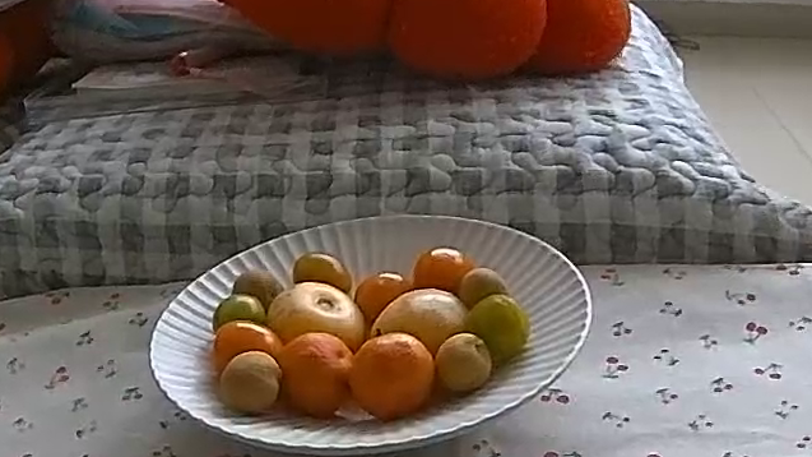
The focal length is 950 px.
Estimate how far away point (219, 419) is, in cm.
40.4
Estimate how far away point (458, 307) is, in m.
0.451
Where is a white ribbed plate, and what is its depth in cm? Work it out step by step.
Position in the image: (541, 276)
Edges: (153, 368), (591, 302)
Size in pixels = √((591 − 153)² + (368 − 302)²) = 443 px
True size ≈ 21.1 cm
Distance from the camera = focal length × true size ÷ size in pixels = 950 × 21.1 ÷ 443 = 45.2 cm
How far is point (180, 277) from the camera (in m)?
0.597
